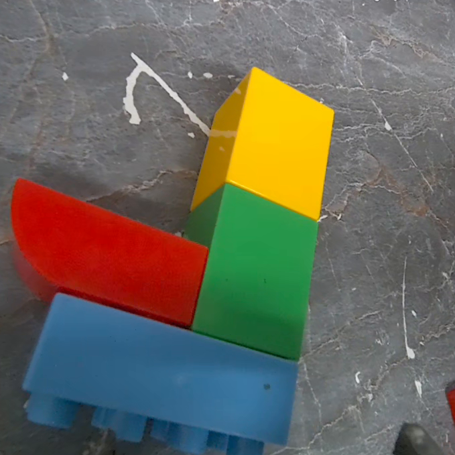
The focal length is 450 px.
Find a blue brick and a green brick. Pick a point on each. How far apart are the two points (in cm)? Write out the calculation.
Blue brick: pixel (210, 391), depth ≈ 10.8 cm
Green brick: pixel (254, 293), depth ≈ 12.1 cm
Offset across the image ≈ 2.2 cm
Depth offset = 12.1 - 10.8 = 1.3 cm
Total distance = sqrt(offset across the image^2 + depth offset^2) = sqrt(2.2^2 + 1.3^2) = 2.6 cm
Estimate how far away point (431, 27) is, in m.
0.248
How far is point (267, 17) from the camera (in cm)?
19.3
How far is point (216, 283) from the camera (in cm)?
11.6
